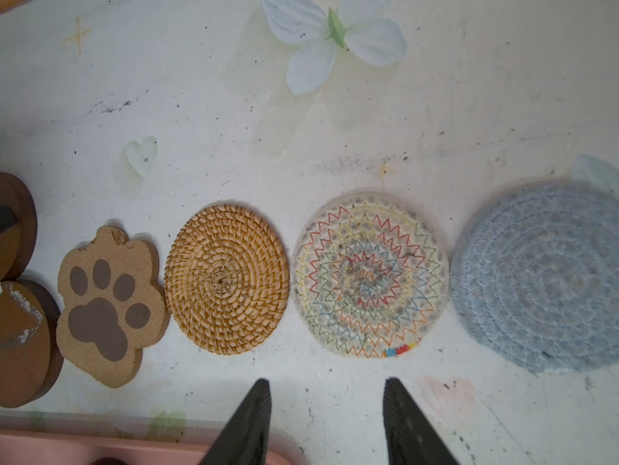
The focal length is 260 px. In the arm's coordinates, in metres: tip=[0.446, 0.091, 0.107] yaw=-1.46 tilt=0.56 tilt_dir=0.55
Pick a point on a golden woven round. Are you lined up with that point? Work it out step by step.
Golden woven round: pixel (227, 273)
Going straight down, the gripper lands at: (356, 325)
Offset right in the picture ≈ -0.099 m
Offset up in the picture ≈ 0.031 m
Picture right, in the arm's axes = (cos(yaw), sin(yaw)) = (cos(-1.46), sin(-1.46)) = (0.111, -0.994)
Picture up, in the arm's axes = (-sin(yaw), cos(yaw)) = (0.994, 0.111)
Move = offset right · picture right + offset up · picture up = -0.099 · (0.111, -0.994) + 0.031 · (0.994, 0.111) = (0.020, 0.102) m
New position = tip + move = (0.446, 0.091) + (0.020, 0.102) = (0.466, 0.193) m
Distance to move = √(0.020² + 0.102²) = 0.104 m
Lined up (within 0.02 m)? 0.104 ≥ 0.02, so no
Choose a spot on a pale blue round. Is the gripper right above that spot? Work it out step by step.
Pale blue round: pixel (559, 278)
Going straight down, the gripper lands at: (356, 325)
Offset right in the picture ≈ 0.118 m
Offset up in the picture ≈ 0.032 m
Picture right, in the arm's axes = (cos(yaw), sin(yaw)) = (cos(-1.46), sin(-1.46)) = (0.111, -0.994)
Picture up, in the arm's axes = (-sin(yaw), cos(yaw)) = (0.994, 0.111)
Move = offset right · picture right + offset up · picture up = 0.118 · (0.111, -0.994) + 0.032 · (0.994, 0.111) = (0.045, -0.114) m
New position = tip + move = (0.446, 0.091) + (0.045, -0.114) = (0.491, -0.023) m
Distance to move = √(0.045² + (-0.114)²) = 0.123 m
Lined up (within 0.02 m)? 0.123 ≥ 0.02, so no
